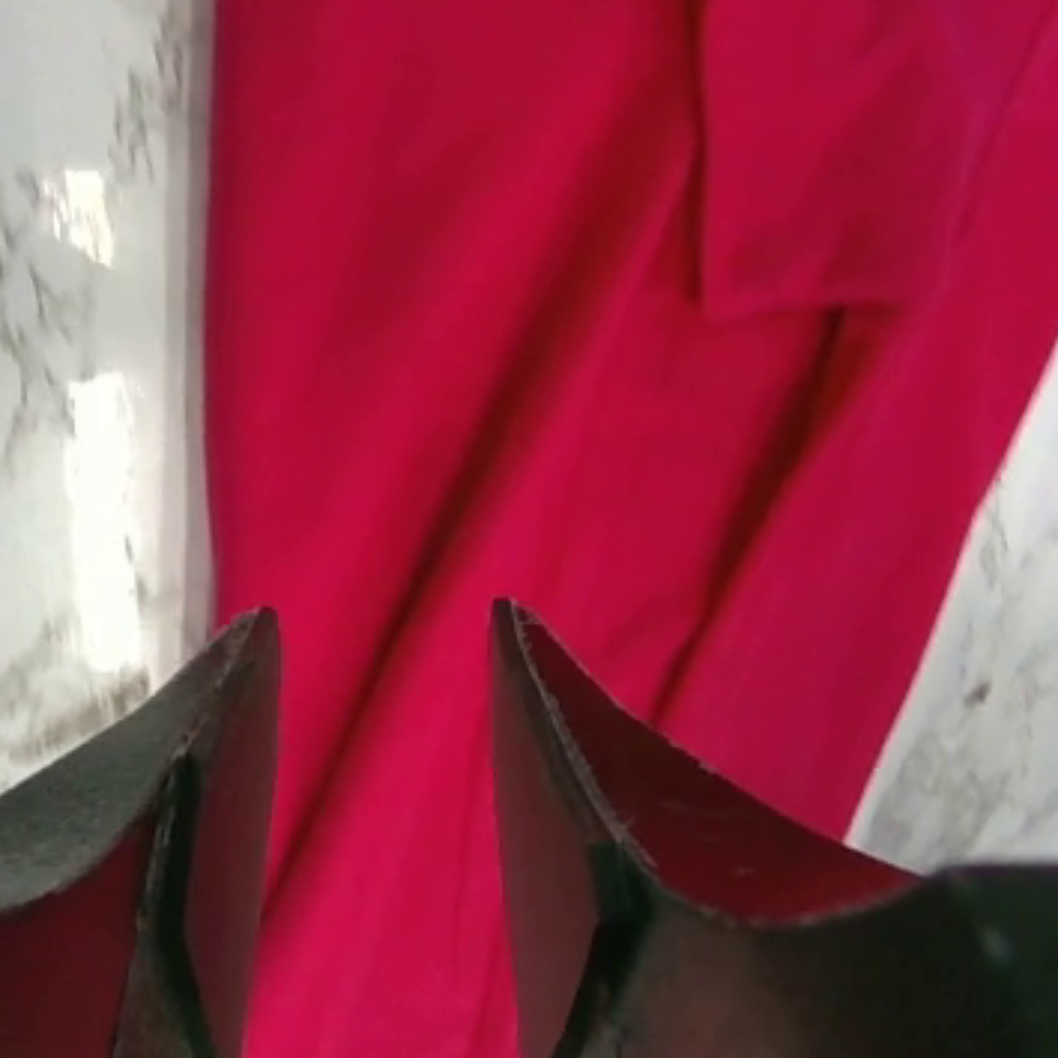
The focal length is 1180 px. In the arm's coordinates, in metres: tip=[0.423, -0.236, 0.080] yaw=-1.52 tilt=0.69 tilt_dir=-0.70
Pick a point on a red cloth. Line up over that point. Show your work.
Red cloth: pixel (676, 115)
Going straight down, the gripper lands at: (210, 480)
Error right in the picture ≈ 0.085 m
Error up in the picture ≈ 0.056 m
Picture right, in the arm's axes = (cos(yaw), sin(yaw)) = (cos(-1.52), sin(-1.52)) = (0.051, -0.999)
Picture up, in the arm's axes = (-sin(yaw), cos(yaw)) = (0.999, 0.051)
Move = error right × picture right + error up × picture up = 0.085 × (0.051, -0.999) + 0.056 × (0.999, 0.051) = (0.060, -0.082) m
Target = tip + move = (0.423, -0.236) + (0.060, -0.082) = (0.483, -0.318) m
Distance to move = √(0.060² + (-0.082)²) = 0.102 m
Already lined up (within 0.02 m)? 0.102 ≥ 0.02, so no
